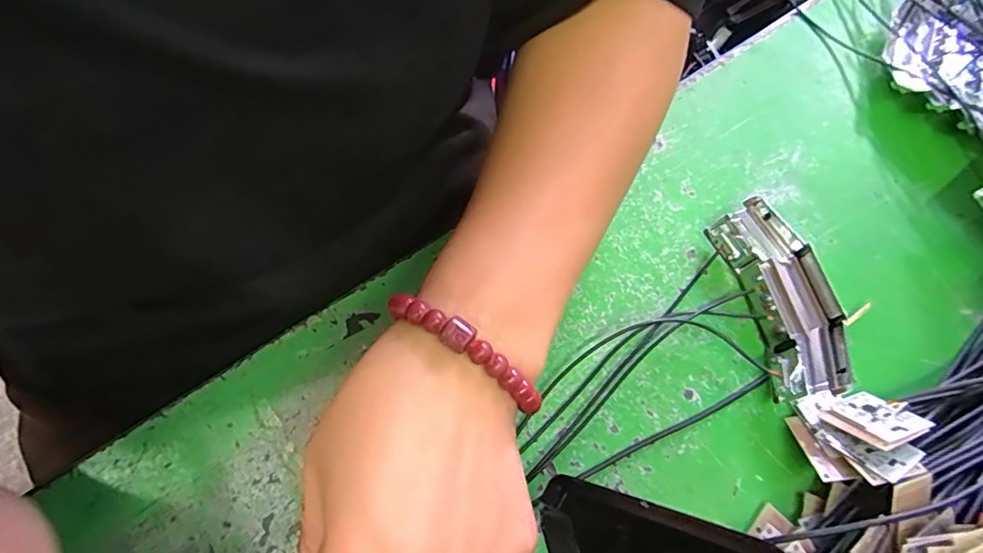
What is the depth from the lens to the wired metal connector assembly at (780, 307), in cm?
26.3
